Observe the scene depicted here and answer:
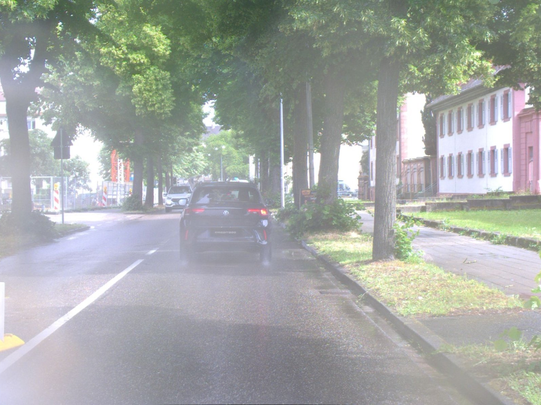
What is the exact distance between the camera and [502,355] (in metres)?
9.24

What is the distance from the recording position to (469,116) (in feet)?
250

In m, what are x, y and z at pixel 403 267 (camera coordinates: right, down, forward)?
(2.05, 1.01, 18.00)

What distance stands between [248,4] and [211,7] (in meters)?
1.14

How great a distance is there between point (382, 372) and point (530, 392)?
1.73 m

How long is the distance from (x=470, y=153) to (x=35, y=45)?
48.1m

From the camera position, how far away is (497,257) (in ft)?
66.9

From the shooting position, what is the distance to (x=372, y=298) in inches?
594

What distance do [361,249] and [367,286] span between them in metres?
6.49

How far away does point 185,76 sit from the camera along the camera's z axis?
7922 cm

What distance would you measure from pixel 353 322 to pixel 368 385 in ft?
13.5

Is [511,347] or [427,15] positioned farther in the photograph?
[427,15]

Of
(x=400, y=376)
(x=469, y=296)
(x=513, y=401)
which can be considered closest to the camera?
(x=513, y=401)

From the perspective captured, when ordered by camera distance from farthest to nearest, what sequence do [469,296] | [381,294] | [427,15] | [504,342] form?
1. [427,15]
2. [381,294]
3. [469,296]
4. [504,342]

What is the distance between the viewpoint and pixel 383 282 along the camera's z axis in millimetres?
15640

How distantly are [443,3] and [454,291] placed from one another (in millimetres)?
6052

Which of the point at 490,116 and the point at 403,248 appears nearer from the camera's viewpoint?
the point at 403,248

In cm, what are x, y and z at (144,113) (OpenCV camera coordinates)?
(-757, -529, 6936)

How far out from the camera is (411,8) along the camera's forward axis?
63.4 feet

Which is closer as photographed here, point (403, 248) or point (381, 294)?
point (381, 294)

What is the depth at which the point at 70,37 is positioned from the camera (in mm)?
32621

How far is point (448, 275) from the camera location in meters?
16.3

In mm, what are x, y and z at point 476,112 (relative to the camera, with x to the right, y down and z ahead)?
(13006, -5628, 73319)
